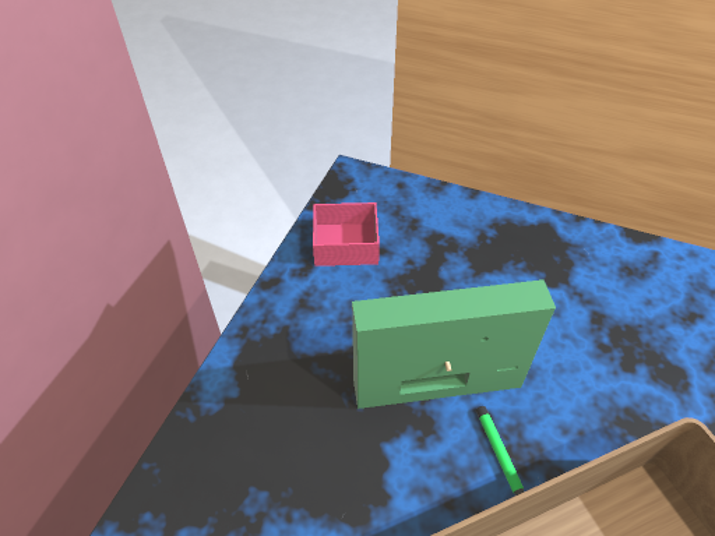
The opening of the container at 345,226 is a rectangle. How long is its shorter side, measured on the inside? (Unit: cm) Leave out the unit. 5.6
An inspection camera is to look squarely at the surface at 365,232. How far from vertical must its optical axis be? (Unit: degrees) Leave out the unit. 0
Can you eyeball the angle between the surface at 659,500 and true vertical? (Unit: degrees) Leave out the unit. 90
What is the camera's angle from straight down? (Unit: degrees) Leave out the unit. 40
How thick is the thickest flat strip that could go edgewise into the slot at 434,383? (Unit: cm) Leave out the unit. 2.3
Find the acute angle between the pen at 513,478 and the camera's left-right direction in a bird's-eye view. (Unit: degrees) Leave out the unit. 74
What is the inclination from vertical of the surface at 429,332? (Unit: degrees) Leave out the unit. 0
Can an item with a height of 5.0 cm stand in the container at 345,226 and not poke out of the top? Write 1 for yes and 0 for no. 0
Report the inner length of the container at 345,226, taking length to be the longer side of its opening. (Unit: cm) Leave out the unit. 6.3
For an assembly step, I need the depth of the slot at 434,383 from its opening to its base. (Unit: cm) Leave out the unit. 0.9
